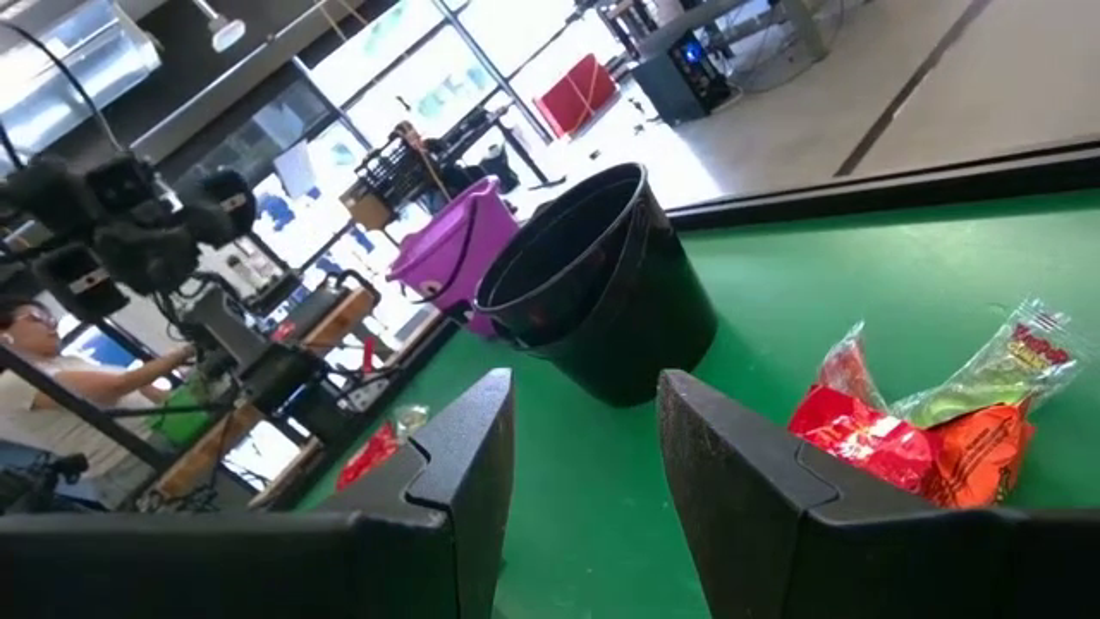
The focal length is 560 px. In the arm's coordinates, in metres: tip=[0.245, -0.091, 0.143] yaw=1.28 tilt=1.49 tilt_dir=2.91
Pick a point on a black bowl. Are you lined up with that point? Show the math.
Black bowl: pixel (602, 284)
Spot straight below the gripper: below the picture
Error right in the picture ~ -0.025 m
Error up in the picture ~ 0.205 m
Picture right, in the arm's axes = (cos(yaw), sin(yaw)) = (cos(1.28), sin(1.28)) = (0.287, 0.958)
Picture up, in the arm's axes = (-sin(yaw), cos(yaw)) = (-0.958, 0.287)
Move = error right * picture right + error up * picture up = -0.025 * (0.287, 0.958) + 0.205 * (-0.958, 0.287) = (-0.204, 0.035) m
Goal = tip + move = (0.245, -0.091) + (-0.204, 0.035) = (0.041, -0.056) m
Length of the move = sqrt((-0.204)**2 + 0.035**2) = 0.207 m
Lined up (within 0.02 m)? 0.207 >= 0.02, so no
